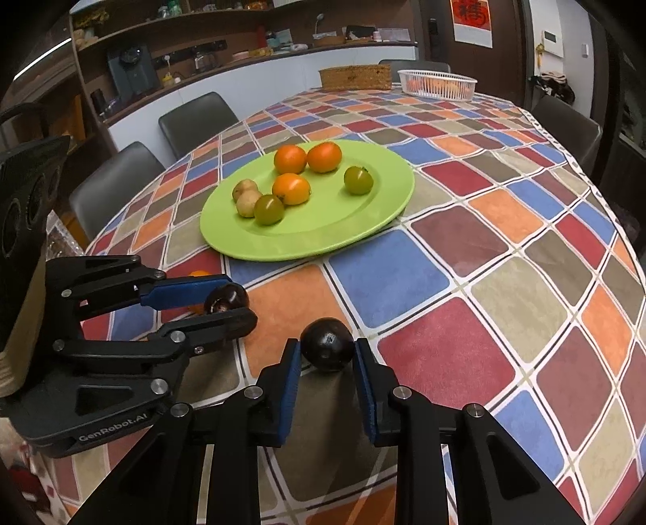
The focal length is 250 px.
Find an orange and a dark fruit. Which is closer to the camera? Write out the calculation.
Orange: at (290, 188), depth ~ 21.8 cm
Dark fruit: at (326, 339), depth ~ 11.4 cm
Comparison: 11.4 < 21.8
Closer to the camera: dark fruit
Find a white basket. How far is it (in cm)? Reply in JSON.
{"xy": [447, 86], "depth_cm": 50.3}
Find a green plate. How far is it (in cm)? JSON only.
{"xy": [335, 217], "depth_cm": 21.2}
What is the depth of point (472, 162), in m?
0.262
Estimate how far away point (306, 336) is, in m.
0.120
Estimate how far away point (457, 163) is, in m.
0.262
